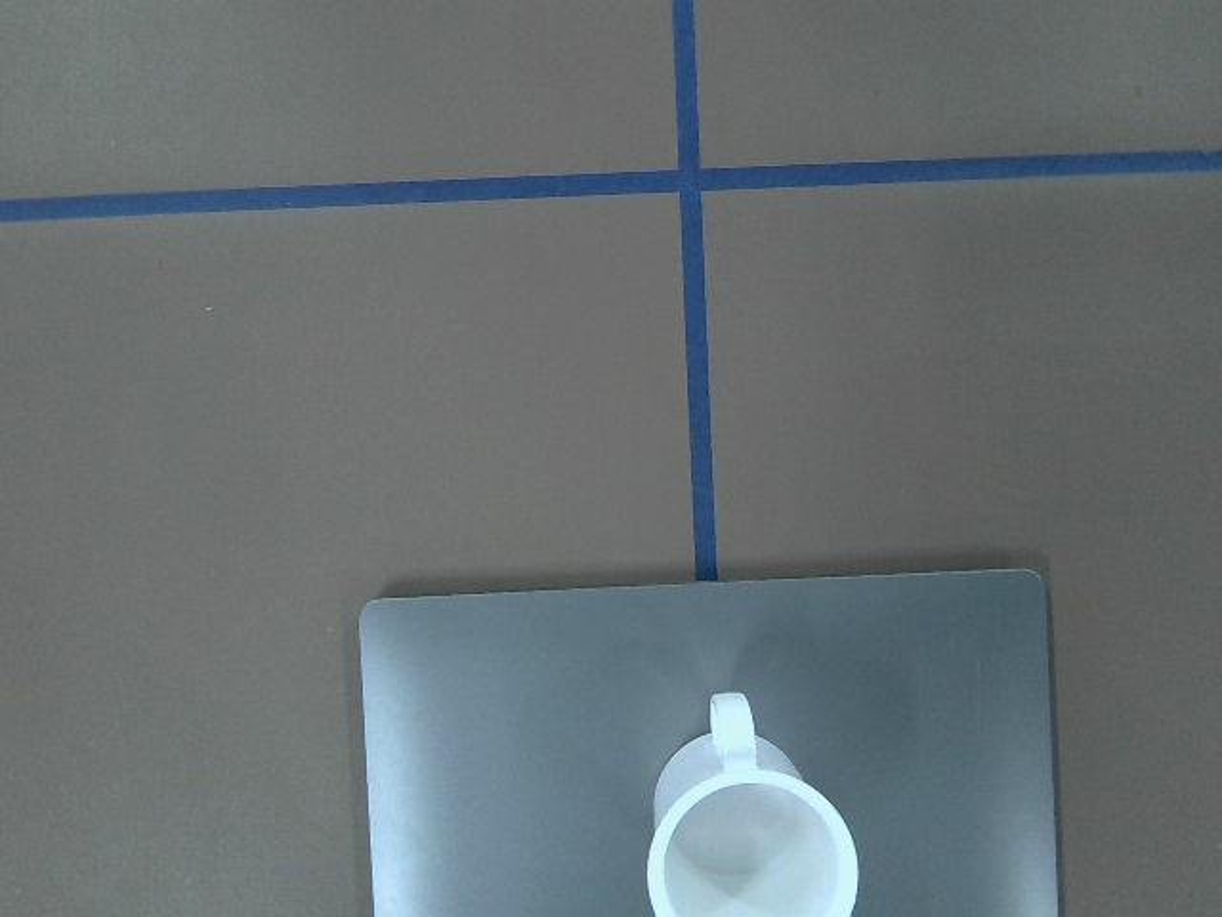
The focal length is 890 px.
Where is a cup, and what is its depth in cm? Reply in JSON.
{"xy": [749, 841], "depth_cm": 37.8}
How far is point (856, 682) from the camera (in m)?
0.39
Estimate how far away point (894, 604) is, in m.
0.39
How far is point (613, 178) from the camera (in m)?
0.40
